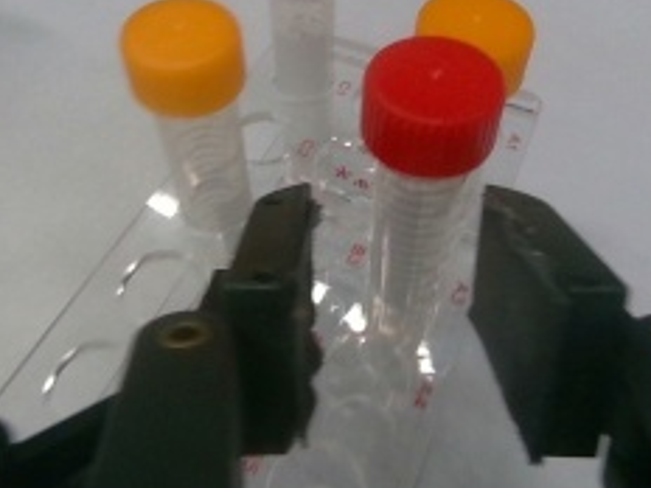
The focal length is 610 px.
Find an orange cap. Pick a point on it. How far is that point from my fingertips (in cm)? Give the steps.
Where the fingertips would meet: at (384, 239), depth ≈ 11.2 cm
Orange cap: at (180, 35), depth ≈ 10.3 cm
Ahead = object depth - fingertip depth = 10.3 - 11.2 = -0.9 cm
Right of the fingertips ≈ -3.5 cm
Down from the fingertips ≈ -3.5 cm
Total distance = √(ahead² + right² + down²) = √((-0.9)² + (-3.5)² + (-3.5)²) = 5.0 cm
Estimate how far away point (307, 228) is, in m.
0.092
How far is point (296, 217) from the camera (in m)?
0.094
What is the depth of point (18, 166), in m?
0.242
